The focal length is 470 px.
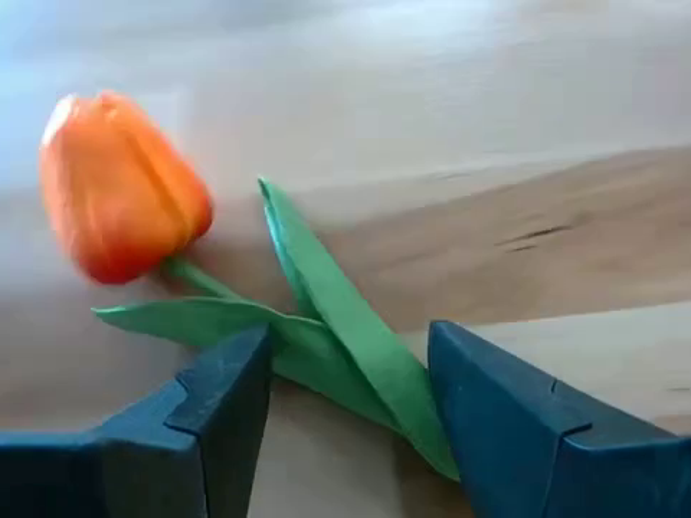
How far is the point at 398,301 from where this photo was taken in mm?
122

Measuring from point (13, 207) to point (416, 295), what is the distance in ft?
0.391

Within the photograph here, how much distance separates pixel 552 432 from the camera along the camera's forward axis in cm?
6.3

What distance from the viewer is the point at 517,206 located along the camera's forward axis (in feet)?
0.428

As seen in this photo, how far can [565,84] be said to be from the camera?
5.66 inches

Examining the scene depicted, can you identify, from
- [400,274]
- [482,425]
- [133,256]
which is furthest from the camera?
[400,274]

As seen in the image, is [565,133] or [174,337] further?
[565,133]

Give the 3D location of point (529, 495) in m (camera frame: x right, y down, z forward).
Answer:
(0.026, 0.034, 0.069)

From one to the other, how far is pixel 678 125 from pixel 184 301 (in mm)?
145

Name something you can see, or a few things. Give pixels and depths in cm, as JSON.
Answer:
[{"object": "orange tulip", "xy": [120, 183], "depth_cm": 10.2}]

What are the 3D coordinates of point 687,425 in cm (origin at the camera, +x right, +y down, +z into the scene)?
(7.9, 3.8, 11.2)

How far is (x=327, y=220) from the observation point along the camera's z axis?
12.9 cm

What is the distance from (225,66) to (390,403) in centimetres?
11.4

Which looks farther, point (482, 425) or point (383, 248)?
point (383, 248)

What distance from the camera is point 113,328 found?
119 mm

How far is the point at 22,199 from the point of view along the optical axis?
13.2 cm

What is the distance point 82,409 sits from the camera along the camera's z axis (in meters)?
0.112
